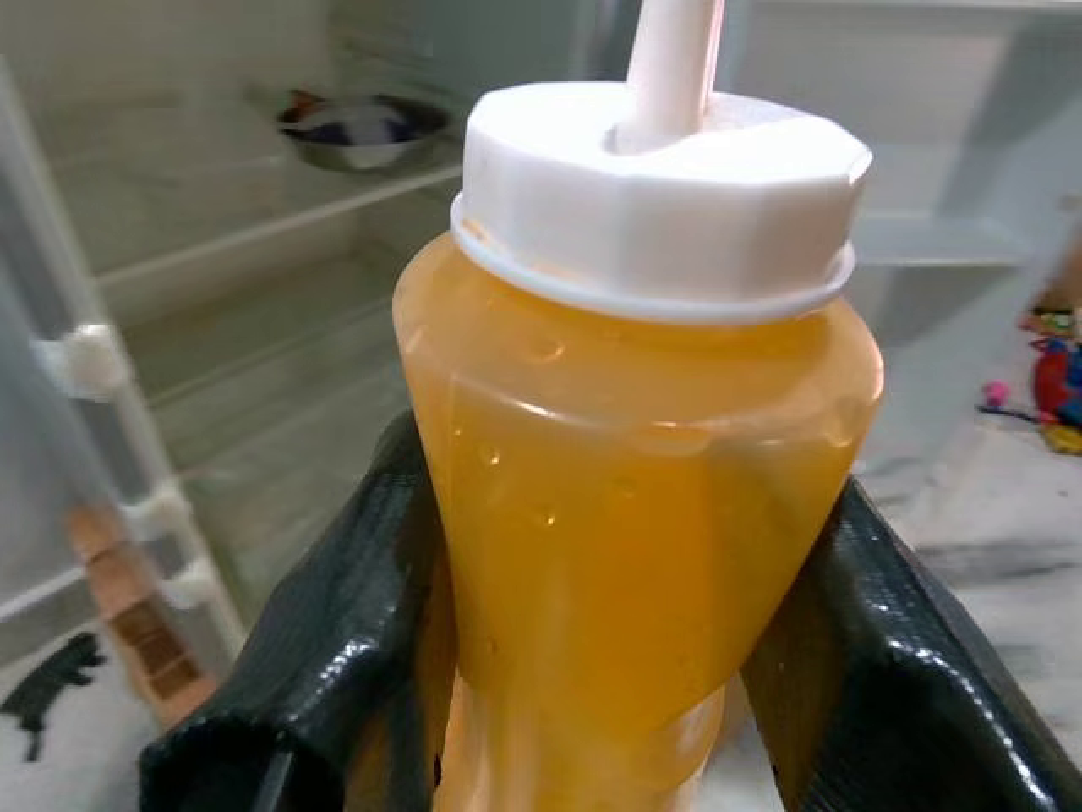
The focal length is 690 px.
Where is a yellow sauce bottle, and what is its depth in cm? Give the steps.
Position in the image: (602, 320)
Opposite edges: (417, 420), (880, 393)
Size in the image = √((880 - 417)² + (420 - 393)²) = 464 px
Real size ≈ 4.3 cm
Depth = focal length · real size / size in the image = 690 · 4.3 / 464 = 6.4 cm
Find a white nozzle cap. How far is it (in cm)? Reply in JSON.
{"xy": [629, 202], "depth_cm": 5.4}
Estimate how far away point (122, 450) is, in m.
0.429
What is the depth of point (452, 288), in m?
0.064
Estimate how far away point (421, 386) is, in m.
0.062
